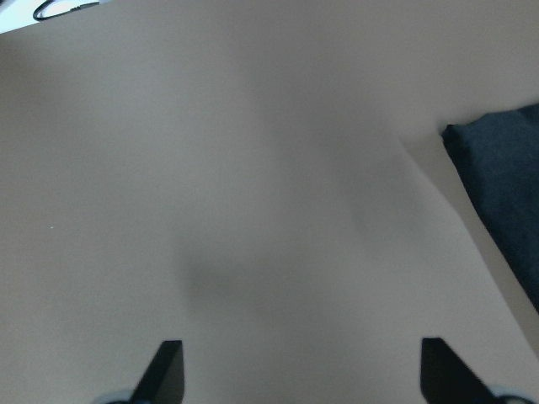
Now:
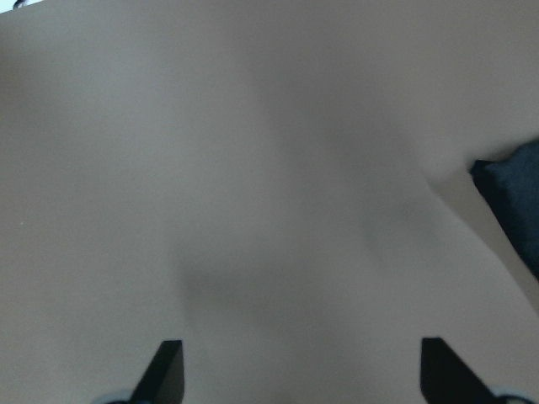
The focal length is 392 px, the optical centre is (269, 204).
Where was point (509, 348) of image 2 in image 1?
[513, 353]
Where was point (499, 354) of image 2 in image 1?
[504, 360]
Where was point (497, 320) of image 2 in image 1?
[502, 327]
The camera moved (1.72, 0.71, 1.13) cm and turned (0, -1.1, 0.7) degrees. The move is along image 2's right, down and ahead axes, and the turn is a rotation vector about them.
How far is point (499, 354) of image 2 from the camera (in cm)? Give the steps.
Same point in image 1: (504, 360)
Lens distortion: small
Without the rotation = (504, 360) rotated by (0, 1.1, -0.7) degrees = (516, 359)
Parallax in x = 516 - 499 = 17 px
Pixels from centre = 516 - 269 = 247 px
Depth = (focal length * move right - pixels from centre * move ahead) / parallax = (392 * 1.72 - 247 * 1.13) / 17 = (674.24 - 279.11) / 17 = 395.13 / 17 = 23.2 cm
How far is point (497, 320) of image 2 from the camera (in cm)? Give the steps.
Same point in image 1: (502, 327)
Lens distortion: small
Without the rotation = (502, 327) rotated by (0, 1.1, -0.7) degrees = (514, 326)
Parallax in x = 514 - 497 = 17 px
Pixels from centre = 514 - 269 = 245 px
Depth = (focal length * move right - pixels from centre * move ahead) / parallax = (392 * 1.72 - 245 * 1.13) / 17 = (674.24 - 276.85) / 17 = 397.39 / 17 = 23.4 cm
